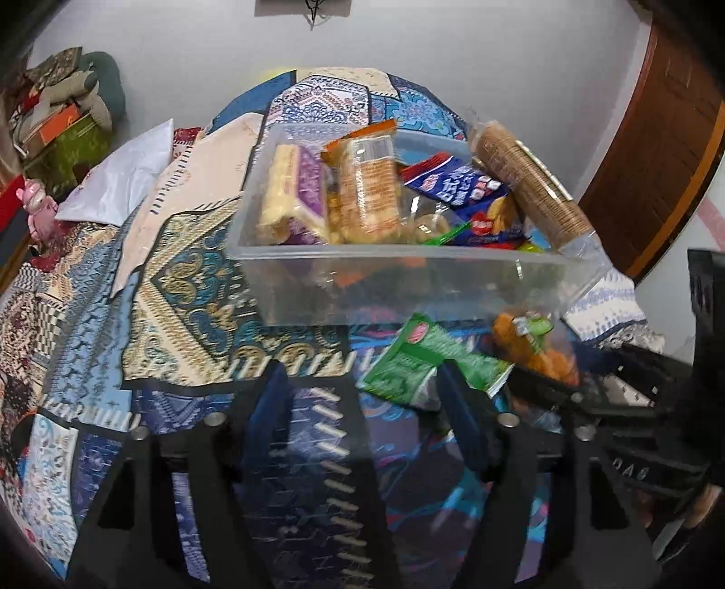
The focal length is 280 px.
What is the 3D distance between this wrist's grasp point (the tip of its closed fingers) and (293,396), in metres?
0.044

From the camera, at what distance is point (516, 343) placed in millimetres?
144

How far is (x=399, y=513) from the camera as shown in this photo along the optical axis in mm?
105

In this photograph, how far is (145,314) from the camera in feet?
0.509

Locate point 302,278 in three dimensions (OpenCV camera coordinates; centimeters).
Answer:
(-2.9, -0.7, 13.1)

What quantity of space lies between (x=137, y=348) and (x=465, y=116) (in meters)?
1.618

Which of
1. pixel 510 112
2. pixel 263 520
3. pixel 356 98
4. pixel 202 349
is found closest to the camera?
pixel 263 520

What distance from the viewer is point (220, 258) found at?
0.651ft

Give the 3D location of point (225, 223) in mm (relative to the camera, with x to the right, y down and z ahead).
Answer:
(-122, -61, 219)

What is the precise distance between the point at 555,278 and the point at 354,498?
6.99 inches

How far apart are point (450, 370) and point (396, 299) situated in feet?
0.189

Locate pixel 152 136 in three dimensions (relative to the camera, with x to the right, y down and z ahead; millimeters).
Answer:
(-610, -454, 536)

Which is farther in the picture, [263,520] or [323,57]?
[323,57]

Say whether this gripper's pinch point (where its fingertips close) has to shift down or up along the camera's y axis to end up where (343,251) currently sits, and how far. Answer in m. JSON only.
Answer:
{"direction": "up", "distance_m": 0.053}

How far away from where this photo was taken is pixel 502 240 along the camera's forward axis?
0.599 feet

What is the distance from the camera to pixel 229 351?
0.155 metres

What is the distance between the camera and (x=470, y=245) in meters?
0.178

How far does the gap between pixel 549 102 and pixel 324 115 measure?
1.594 m

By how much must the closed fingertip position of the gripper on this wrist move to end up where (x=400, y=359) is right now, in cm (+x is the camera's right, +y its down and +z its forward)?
(2.1, 0.2, 2.1)

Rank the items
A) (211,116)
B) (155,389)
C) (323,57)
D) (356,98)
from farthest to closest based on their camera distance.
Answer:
(211,116) > (323,57) > (356,98) > (155,389)

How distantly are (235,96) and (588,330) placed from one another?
149.6cm

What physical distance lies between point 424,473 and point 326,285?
0.362 feet

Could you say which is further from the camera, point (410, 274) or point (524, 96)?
point (524, 96)

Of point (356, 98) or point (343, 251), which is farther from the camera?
point (356, 98)

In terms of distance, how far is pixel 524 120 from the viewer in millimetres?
1205

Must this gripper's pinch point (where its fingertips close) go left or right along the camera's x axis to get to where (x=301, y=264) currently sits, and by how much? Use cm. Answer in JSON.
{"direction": "left", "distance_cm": 2.7}

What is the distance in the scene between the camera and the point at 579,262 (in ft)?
0.469
